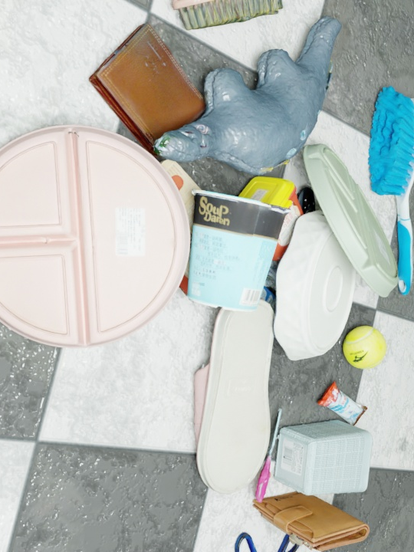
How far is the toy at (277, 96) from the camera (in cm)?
86.7
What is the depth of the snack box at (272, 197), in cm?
90.6
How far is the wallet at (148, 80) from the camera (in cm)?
80.6
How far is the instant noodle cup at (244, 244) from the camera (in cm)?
77.2
